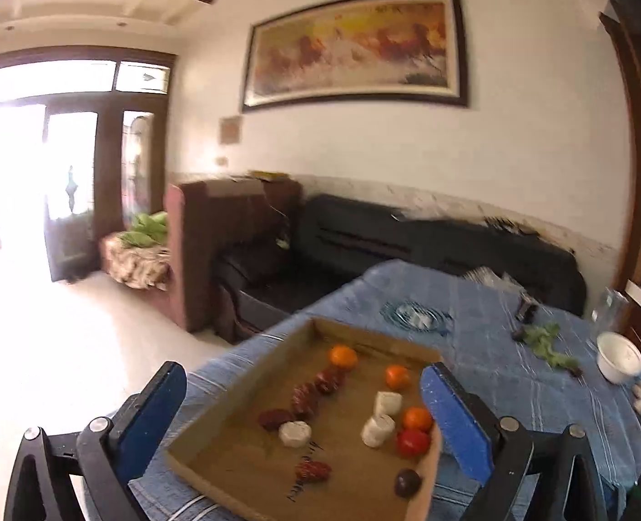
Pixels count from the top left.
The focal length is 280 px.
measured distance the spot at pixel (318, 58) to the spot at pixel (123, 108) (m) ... 2.2
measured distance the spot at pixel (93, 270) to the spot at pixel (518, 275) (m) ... 3.6
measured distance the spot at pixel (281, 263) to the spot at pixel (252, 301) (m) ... 0.4
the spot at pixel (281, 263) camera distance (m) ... 1.6
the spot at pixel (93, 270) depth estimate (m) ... 2.3
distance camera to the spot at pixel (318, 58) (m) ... 1.8
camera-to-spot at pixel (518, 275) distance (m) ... 1.2
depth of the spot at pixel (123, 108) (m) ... 2.2
